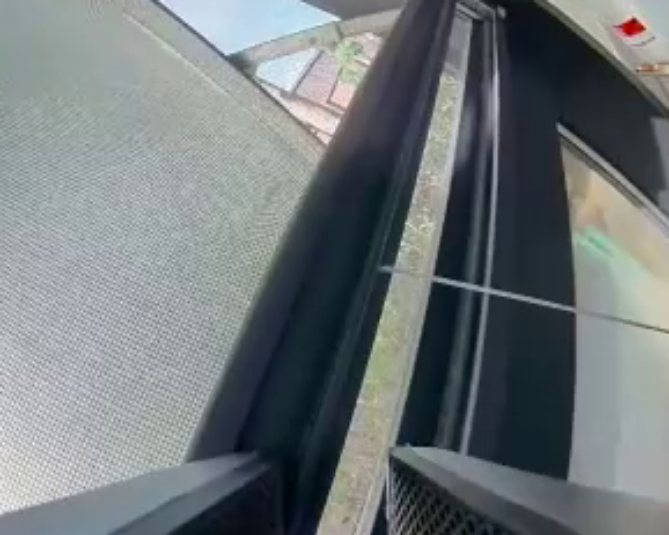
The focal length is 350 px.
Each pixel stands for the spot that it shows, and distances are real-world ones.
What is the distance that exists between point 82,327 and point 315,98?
0.467 metres

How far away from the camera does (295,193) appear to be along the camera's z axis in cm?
59.8

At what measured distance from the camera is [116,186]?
40.6cm

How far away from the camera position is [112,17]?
1.405ft

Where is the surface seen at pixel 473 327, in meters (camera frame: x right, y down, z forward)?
(0.062, 0.027, 0.149)

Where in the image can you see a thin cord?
(653,327)

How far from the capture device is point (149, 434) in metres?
0.365

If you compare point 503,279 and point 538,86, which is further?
point 538,86

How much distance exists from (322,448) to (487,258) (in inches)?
4.65

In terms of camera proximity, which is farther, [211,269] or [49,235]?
[211,269]

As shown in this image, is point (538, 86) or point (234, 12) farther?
point (234, 12)

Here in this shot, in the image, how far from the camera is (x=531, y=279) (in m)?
0.178

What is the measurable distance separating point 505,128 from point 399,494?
0.229 meters

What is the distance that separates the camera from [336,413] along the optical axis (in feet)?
0.379

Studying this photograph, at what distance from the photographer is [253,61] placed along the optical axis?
50.1 cm

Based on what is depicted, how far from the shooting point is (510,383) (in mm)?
144

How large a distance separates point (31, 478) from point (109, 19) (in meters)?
0.635

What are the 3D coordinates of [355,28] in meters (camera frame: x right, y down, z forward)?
(0.028, -0.323, 0.423)
